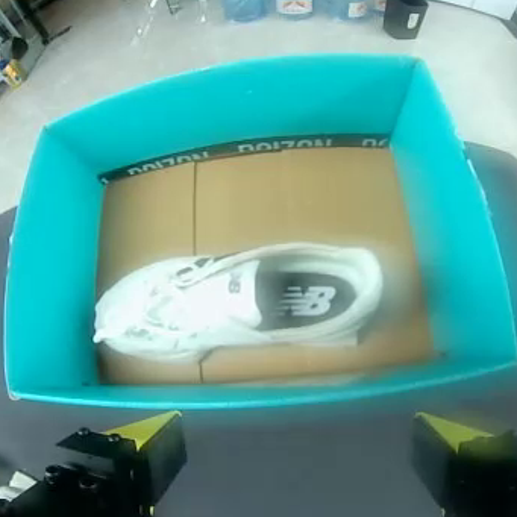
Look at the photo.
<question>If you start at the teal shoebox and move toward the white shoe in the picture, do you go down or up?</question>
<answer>Down</answer>
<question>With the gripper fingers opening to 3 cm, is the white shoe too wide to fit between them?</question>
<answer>Yes</answer>
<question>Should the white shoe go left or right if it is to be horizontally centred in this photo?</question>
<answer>Right</answer>
